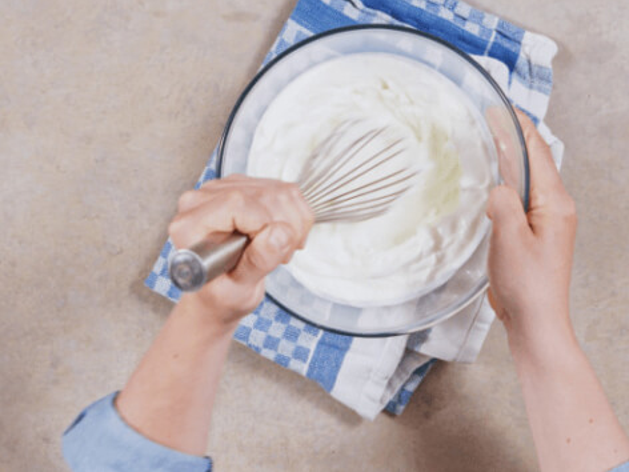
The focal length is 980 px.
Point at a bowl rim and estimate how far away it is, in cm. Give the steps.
Location: (409, 32)
Edge pixels: (348, 27), (425, 328)
Apparent size = √((425 - 348)² + (328 - 27)²) = 311 px
Real size ≈ 22.9 cm
Depth = focal length × real size / apparent size = 980 × 22.9 / 311 = 72.2 cm
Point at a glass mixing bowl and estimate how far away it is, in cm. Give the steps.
Location: (479, 100)
Edge pixels: (367, 26), (399, 332)
Apparent size = √((399 - 367)² + (332 - 26)²) = 308 px
Real size ≈ 23.1 cm
Depth = focal length × real size / apparent size = 980 × 23.1 / 308 = 73.5 cm
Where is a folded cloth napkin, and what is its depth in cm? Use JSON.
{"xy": [465, 330], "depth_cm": 79.8}
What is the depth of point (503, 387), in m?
0.847
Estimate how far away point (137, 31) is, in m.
0.867
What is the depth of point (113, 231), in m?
0.852
